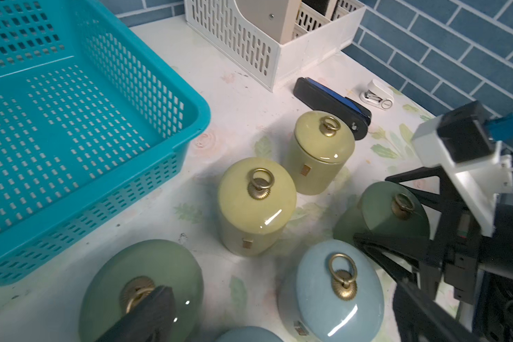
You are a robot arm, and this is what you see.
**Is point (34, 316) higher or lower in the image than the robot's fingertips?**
Lower.

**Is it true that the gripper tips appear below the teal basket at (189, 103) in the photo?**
Yes.

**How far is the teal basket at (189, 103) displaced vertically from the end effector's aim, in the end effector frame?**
Up 0.02 metres.

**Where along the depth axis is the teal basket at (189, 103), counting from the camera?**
0.26 metres.

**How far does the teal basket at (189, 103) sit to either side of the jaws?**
Left 0.10 metres.

